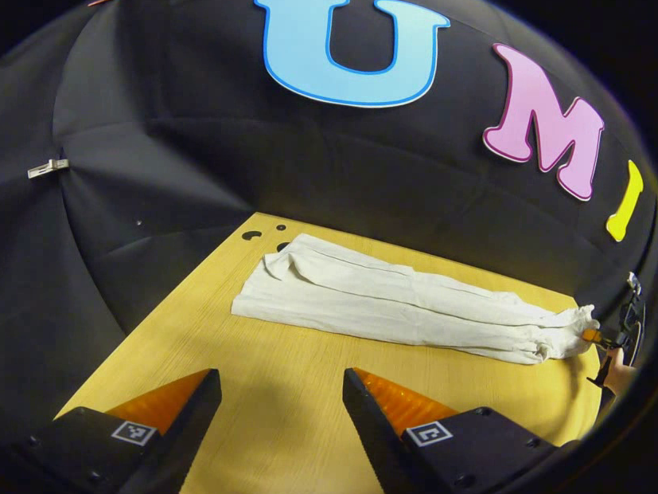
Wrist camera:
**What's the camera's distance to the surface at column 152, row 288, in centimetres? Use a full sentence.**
From where the picture was taken, the surface at column 152, row 288 is about 57.3 centimetres away.

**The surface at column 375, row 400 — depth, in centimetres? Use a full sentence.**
Seen from the camera, the surface at column 375, row 400 lies at a depth of 10.6 centimetres.

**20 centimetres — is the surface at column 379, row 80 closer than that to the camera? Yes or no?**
no

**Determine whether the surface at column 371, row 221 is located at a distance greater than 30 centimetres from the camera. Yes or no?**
yes

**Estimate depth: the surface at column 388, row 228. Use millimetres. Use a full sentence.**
Relative to the camera, the surface at column 388, row 228 sits at a depth of 591 millimetres.

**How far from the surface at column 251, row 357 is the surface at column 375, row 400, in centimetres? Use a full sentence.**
The segment joining the surface at column 375, row 400 and the surface at column 251, row 357 has a length of 25.1 centimetres.

